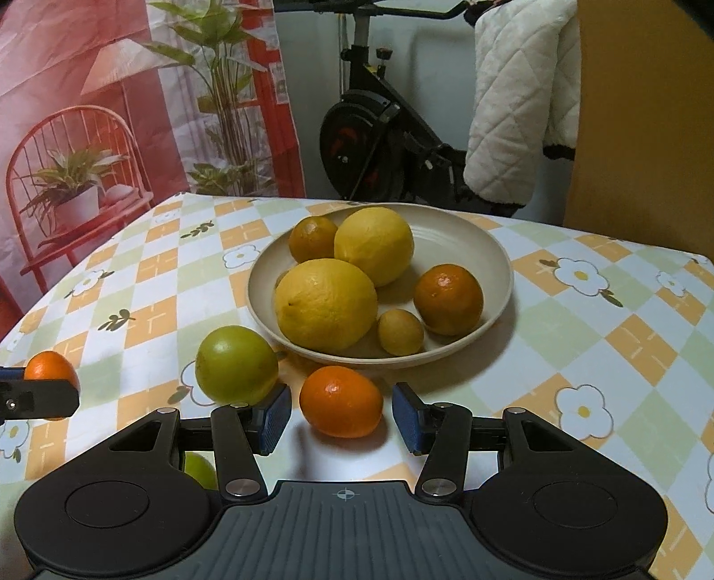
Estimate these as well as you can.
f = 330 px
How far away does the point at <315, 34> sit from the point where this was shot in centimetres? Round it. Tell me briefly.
108 cm.
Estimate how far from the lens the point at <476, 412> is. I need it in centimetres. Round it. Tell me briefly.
Approximately 17 cm.
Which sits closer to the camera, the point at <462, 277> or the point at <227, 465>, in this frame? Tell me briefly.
I'd say the point at <227, 465>.
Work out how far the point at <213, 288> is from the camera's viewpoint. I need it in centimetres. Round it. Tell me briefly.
The camera is 29 cm from the point at <213, 288>.
